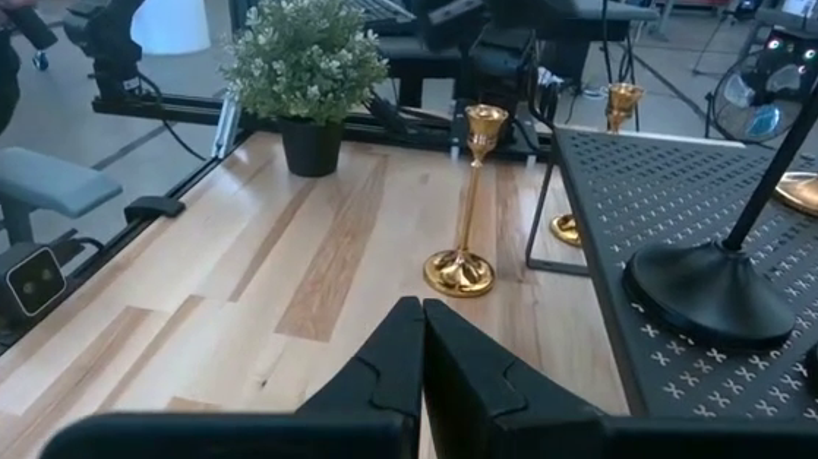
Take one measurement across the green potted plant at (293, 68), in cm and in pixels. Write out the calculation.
Actual span: about 14.7 cm
Endpoints: (238, 38), (359, 104)
Span in pixels = sqrt((359 - 238)^2 + (104 - 38)^2) = 138 px
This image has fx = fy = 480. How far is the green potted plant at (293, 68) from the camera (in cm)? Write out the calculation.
Depth = focal length * actual span / span in pixels = 480 * 14.7 / 138 = 51.1 cm
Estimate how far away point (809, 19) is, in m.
3.23
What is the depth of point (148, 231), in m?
0.50
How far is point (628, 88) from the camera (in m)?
0.45
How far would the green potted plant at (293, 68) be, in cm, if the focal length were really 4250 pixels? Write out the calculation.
Depth = focal length * actual span / span in pixels = 4250 * 14.7 / 138 = 452.7 cm
